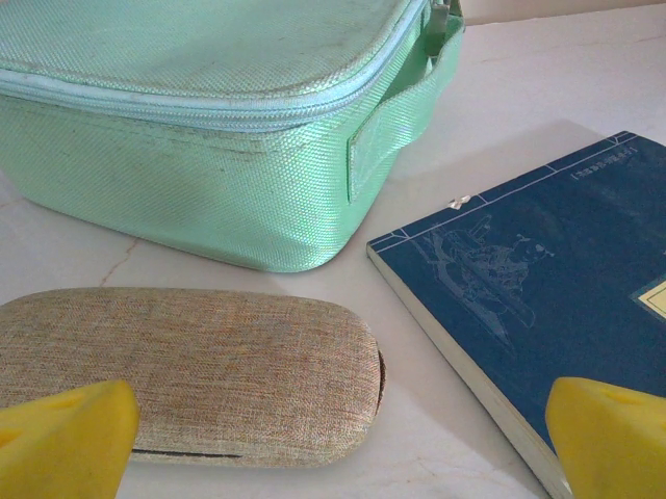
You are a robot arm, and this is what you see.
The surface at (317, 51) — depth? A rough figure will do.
0.15 metres.
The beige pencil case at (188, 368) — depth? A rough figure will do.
0.15 metres.
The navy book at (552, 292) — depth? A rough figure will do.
0.17 metres.
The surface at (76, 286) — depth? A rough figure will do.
0.20 metres.
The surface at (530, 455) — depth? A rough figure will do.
0.14 metres.
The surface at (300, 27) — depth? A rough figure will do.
0.17 metres.
